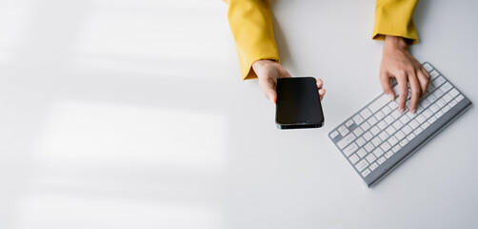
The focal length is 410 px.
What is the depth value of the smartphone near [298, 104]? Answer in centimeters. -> Looks like 70.9cm.
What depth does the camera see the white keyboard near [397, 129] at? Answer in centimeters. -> 73.4cm from the camera.
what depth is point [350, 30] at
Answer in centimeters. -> Around 85.2cm.
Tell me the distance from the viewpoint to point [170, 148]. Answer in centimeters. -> About 74.8cm.
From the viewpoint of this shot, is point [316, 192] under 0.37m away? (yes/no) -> No.
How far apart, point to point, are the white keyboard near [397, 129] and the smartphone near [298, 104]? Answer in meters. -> Just about 0.189m.
